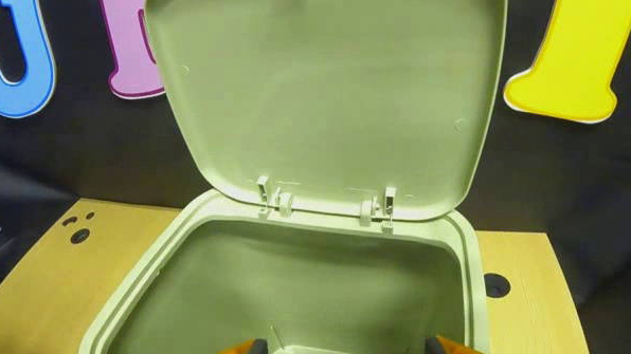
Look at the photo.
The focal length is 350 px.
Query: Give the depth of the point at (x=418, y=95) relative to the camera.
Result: 16.5 cm.
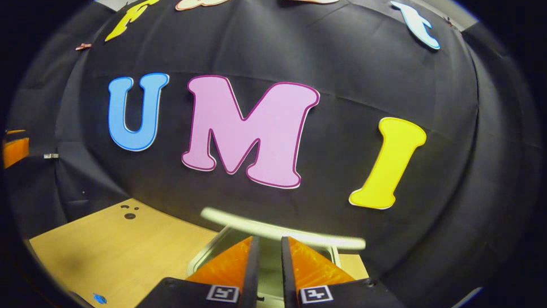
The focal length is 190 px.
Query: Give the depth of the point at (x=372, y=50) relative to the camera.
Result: 35.2 cm.
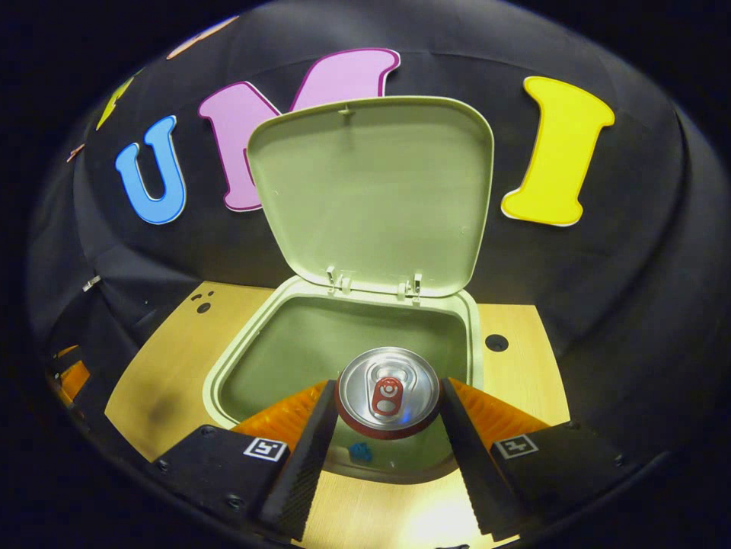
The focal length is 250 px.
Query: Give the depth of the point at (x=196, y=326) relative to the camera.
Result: 58.5 cm.
